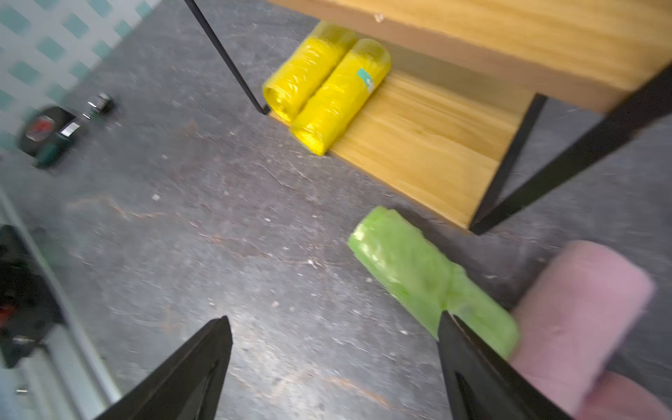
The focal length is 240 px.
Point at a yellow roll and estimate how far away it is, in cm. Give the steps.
Position in the image: (299, 76)
Endpoints: (292, 55), (324, 80)
Size in pixels = √((324 - 292)² + (80 - 55)²) = 41 px
True size ≈ 4.8 cm
Depth = focal length × true size / size in pixels = 240 × 4.8 / 41 = 28.1 cm
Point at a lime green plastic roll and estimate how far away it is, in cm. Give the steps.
Position in the image: (430, 285)
Endpoints: (410, 313), (458, 265)
Size in pixels = √((458 - 410)² + (313 - 265)²) = 68 px
True size ≈ 5.5 cm
Depth = focal length × true size / size in pixels = 240 × 5.5 / 68 = 19.4 cm
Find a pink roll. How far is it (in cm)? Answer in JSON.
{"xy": [579, 309], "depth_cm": 17.2}
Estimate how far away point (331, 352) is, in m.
0.226
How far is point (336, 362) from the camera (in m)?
0.223
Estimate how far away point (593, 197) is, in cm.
23.1
